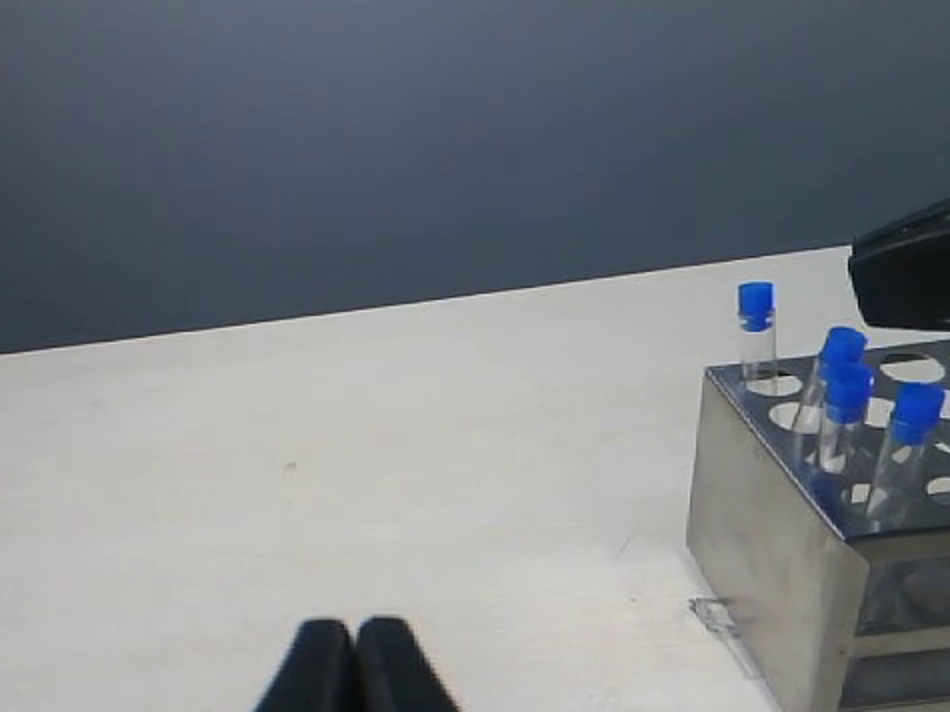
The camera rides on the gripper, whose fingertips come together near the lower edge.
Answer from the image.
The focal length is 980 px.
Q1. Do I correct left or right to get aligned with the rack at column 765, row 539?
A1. Right.

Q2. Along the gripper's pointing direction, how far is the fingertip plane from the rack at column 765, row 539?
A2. 22.1cm.

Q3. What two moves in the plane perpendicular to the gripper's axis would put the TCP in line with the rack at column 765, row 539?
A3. Right: 15.2cm, down: 9.0cm.

